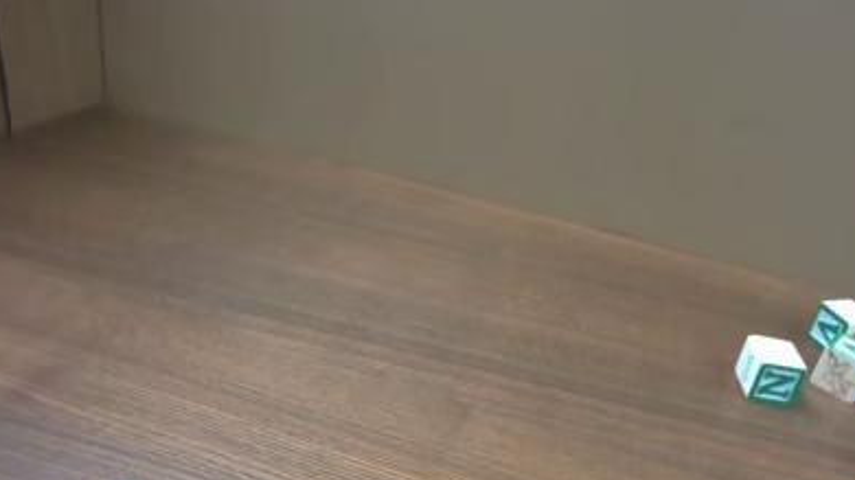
(1) Tell me the width of the blue-faced cube at pixel (x=772, y=369) in the real world. Use mm.
Solution: 38
(2) depth from camera for the blue-faced cube at pixel (x=772, y=369)
Use mm.
Solution: 433
